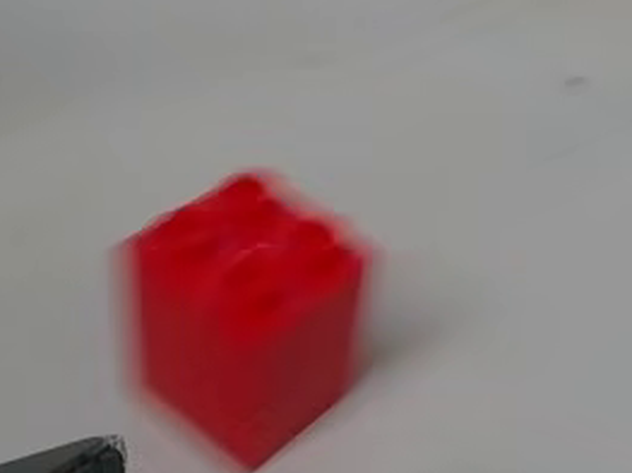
is pixel (x=82, y=392) closer than 3 inches to the camera
no
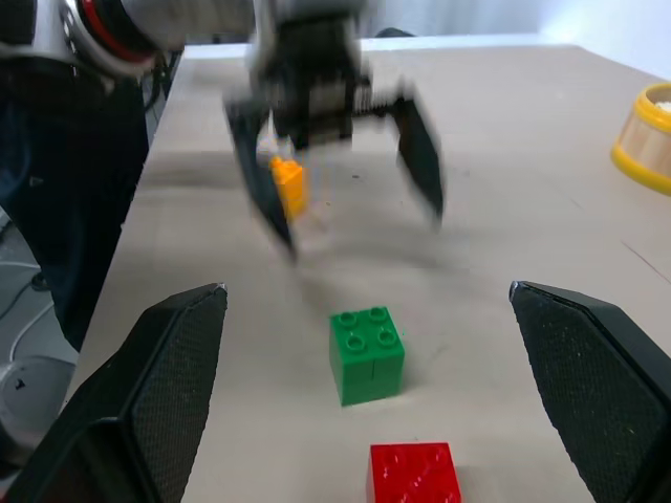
is pixel (x=364, y=436) closer than 17 inches to the camera
yes
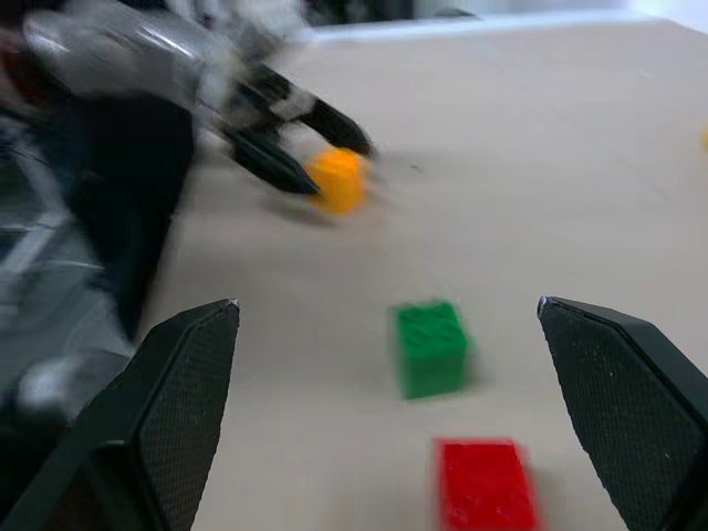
is pixel (x=86, y=43) closer than 4 inches to the camera
no
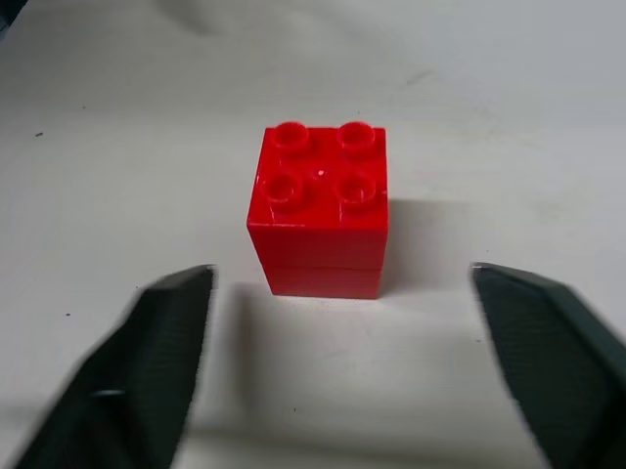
is pixel (x=277, y=397) closer than 1.8 inches to the camera
no
